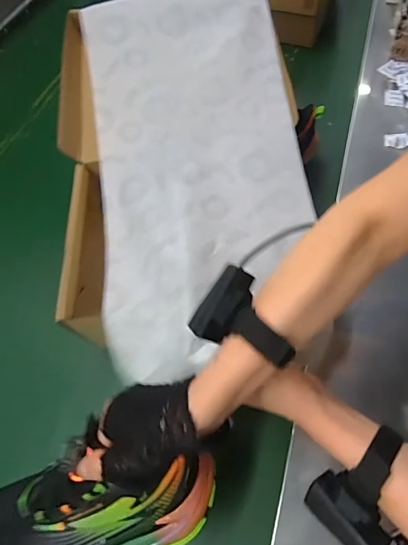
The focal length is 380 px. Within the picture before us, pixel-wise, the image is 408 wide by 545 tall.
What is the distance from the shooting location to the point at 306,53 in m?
0.782

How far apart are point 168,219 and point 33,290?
62.3 cm

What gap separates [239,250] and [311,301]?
0.164m

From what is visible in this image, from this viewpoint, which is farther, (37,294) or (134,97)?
(37,294)

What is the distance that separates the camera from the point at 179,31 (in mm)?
537

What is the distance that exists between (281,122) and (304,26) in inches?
16.31

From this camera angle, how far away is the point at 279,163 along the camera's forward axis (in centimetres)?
48.4

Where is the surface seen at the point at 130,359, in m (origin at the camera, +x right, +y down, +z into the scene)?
(-0.073, 0.088, 0.446)

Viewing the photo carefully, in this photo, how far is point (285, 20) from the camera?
735 mm

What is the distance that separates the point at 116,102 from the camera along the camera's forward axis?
0.554 metres

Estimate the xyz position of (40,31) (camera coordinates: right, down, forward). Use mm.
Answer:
(-408, -621, 998)

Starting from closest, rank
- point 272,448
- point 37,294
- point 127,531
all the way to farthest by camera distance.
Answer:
1. point 127,531
2. point 272,448
3. point 37,294

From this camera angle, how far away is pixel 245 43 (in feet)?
1.735

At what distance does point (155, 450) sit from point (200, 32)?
52.9 centimetres

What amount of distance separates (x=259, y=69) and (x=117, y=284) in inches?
13.99

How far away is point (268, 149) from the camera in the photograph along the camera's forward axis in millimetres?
495

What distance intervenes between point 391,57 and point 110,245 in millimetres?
665

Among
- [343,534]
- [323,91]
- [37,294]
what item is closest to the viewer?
[343,534]

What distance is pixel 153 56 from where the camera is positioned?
538mm

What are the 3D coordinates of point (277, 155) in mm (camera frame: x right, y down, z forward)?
(100, -159, 488)

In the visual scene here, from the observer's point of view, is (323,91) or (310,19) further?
(323,91)

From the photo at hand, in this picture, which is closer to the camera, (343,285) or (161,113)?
(343,285)

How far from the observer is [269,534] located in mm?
461
